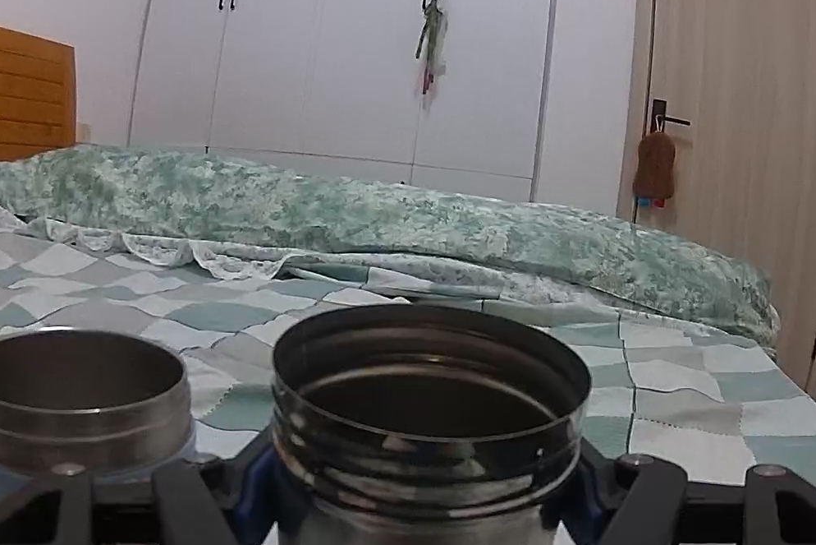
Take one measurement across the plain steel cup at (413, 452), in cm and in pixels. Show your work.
Physical size ~ 5.4 cm
Edges: (280, 459), (579, 444)
Size in pixels = sqrt((579 - 280)**2 + (459 - 444)**2) = 299 px
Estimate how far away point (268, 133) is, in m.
2.243
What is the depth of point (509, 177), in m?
2.086
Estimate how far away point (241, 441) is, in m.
0.378
